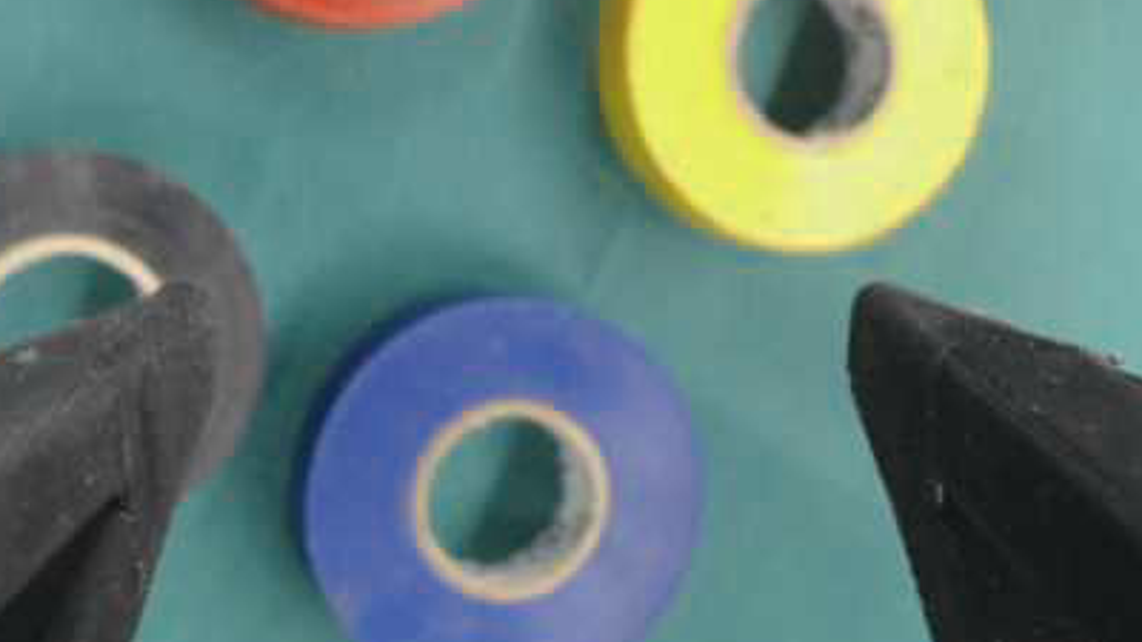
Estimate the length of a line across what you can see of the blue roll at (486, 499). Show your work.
True span ≈ 7.5 cm
Opposite edges: (304, 499), (700, 499)
Apparent span = 700 − 304 = 396 px
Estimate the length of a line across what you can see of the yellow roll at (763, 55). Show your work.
True span ≈ 7.7 cm
Opposite edges: (600, 55), (986, 55)
Apparent span = 986 − 600 = 386 px
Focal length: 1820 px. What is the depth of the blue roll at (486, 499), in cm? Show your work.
Distance from the camera = focal length × true span ÷ apparent span = 1820 × 7.5 ÷ 396 = 34.5 cm
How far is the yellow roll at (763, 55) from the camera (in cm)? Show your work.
Distance from the camera = focal length × true span ÷ apparent span = 1820 × 7.7 ÷ 386 = 36.3 cm
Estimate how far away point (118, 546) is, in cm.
14.3
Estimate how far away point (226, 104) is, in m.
0.331
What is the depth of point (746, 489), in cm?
36.6
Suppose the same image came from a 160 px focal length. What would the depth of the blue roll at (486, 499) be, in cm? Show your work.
Distance from the camera = focal length × true span ÷ apparent span = 160 × 7.5 ÷ 396 = 3.0 cm
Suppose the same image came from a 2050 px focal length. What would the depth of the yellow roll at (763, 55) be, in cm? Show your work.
Distance from the camera = focal length × true span ÷ apparent span = 2050 × 7.7 ÷ 386 = 40.9 cm
